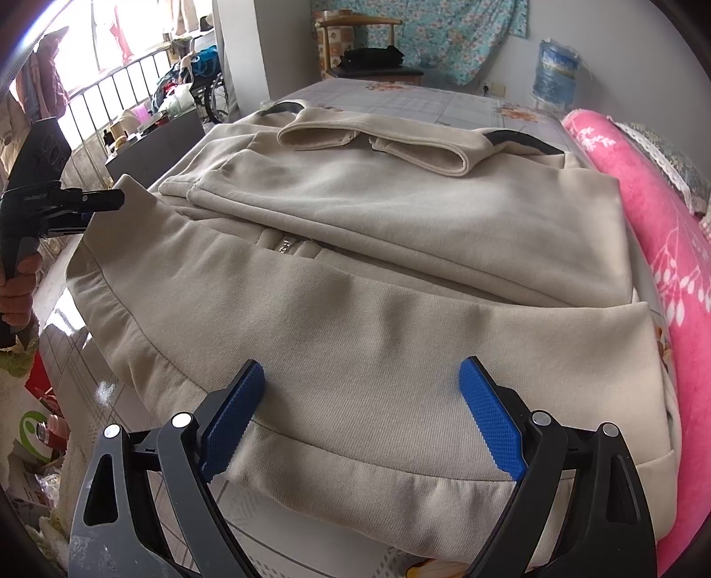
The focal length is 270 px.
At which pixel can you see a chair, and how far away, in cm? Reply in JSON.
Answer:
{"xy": [376, 72], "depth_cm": 89.3}

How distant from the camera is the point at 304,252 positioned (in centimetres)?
15.7

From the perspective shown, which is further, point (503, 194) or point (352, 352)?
point (503, 194)

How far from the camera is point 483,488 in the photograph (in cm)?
7.9

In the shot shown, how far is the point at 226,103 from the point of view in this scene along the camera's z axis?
1.460 meters

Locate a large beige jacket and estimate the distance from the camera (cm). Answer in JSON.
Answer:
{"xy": [400, 222], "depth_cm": 14.9}

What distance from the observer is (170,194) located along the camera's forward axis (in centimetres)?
21.1

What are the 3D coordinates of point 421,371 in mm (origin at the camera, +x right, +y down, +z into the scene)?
(26, 34, 114)

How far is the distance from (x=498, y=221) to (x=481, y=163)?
9.5 cm

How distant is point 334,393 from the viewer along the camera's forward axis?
0.108 m

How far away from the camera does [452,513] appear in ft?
0.242

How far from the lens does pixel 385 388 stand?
0.110 meters

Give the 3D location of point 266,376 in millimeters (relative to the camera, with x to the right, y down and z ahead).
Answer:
(-42, 37, 112)

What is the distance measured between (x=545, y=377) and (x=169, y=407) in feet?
0.585

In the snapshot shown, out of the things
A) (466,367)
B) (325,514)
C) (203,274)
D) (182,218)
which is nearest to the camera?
(325,514)

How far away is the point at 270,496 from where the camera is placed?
0.079m

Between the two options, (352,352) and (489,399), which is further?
(352,352)

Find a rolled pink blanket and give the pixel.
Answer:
(658, 231)

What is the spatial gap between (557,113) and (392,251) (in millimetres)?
1686

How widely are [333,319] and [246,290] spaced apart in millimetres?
52
